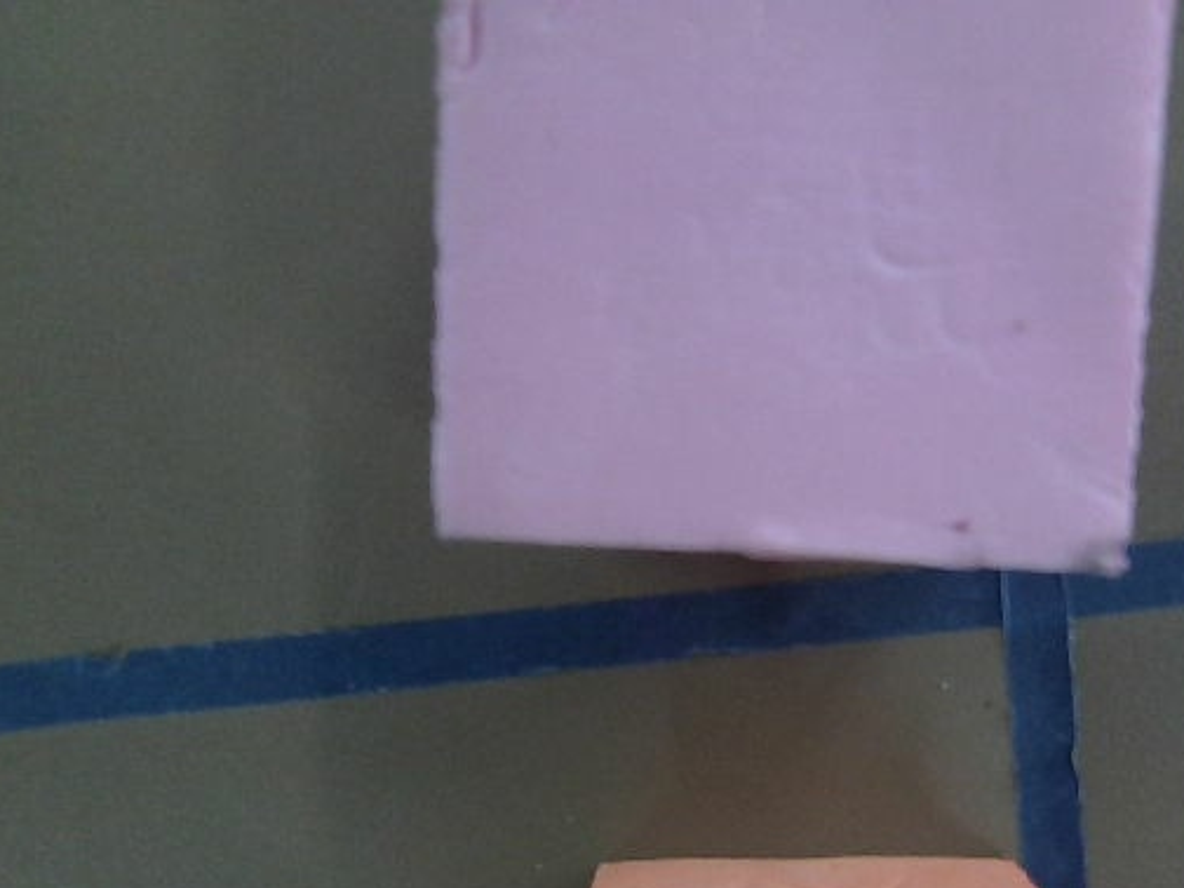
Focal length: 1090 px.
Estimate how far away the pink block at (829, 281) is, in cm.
9.5
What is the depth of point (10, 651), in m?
0.155
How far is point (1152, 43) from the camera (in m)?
0.094
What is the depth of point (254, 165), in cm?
14.8
